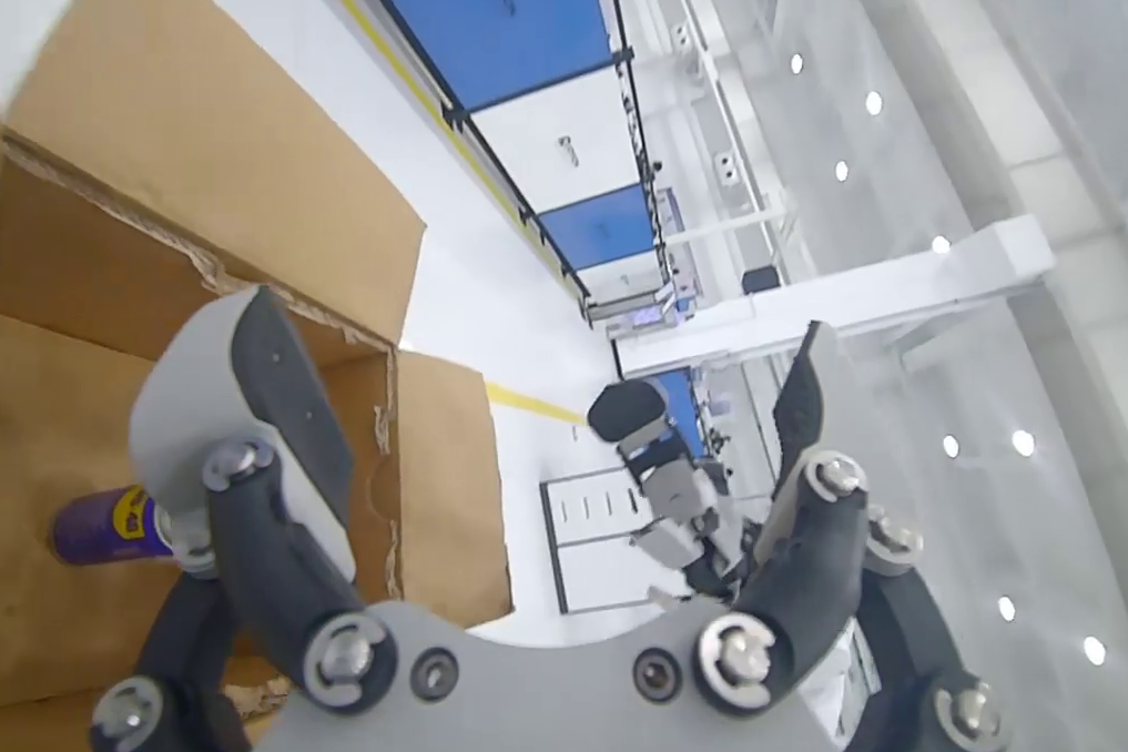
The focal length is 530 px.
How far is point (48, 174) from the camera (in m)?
0.217
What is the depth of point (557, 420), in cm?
404.5
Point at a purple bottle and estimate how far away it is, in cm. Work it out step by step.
Location: (98, 530)
Opposite edges: (106, 490), (113, 562)
Size in the image = √((113 - 106)² + (562 - 490)²) = 72 px
Actual size ≈ 4.2 cm
Distance = focal length × actual size / size in the image = 530 × 4.2 / 72 = 30.9 cm
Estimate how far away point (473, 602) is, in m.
0.430
